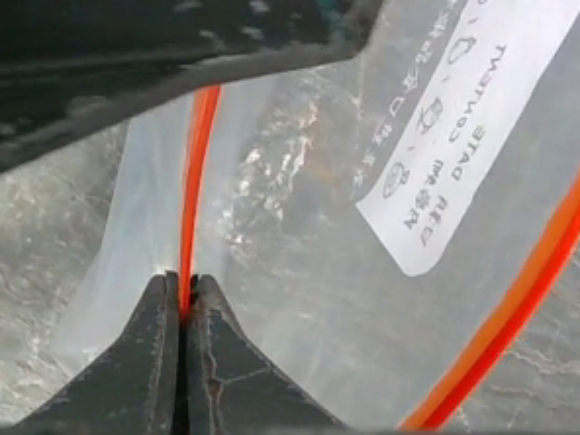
Question: Which is further off, the spot at pixel (308,341) or the spot at pixel (265,51)?
Answer: The spot at pixel (308,341)

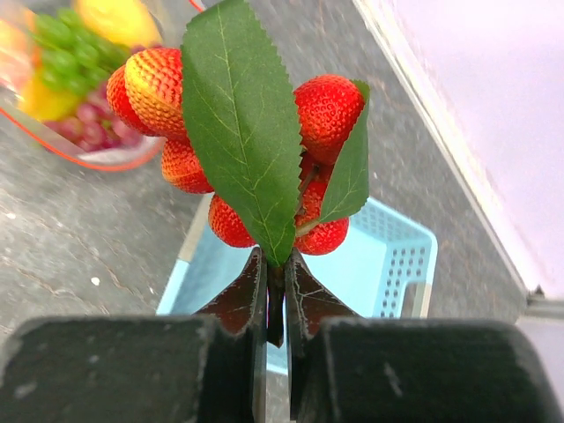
Question: Which is further off, the spot at pixel (404,304) or the spot at pixel (504,381)?
Answer: The spot at pixel (404,304)

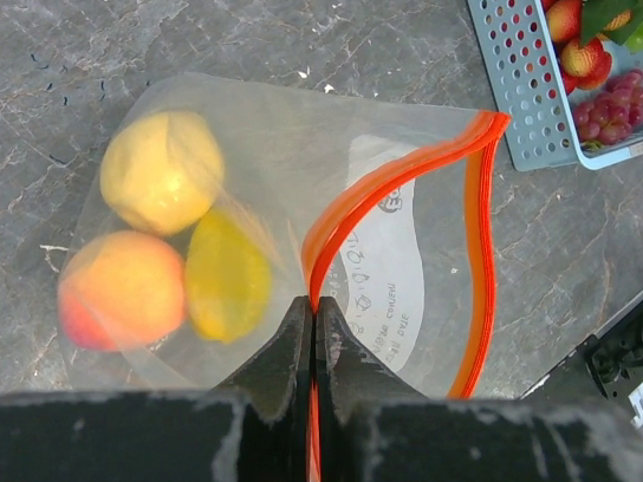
Question: Which is further off, the spot at pixel (65,217) or the spot at pixel (393,226)?
Answer: The spot at pixel (393,226)

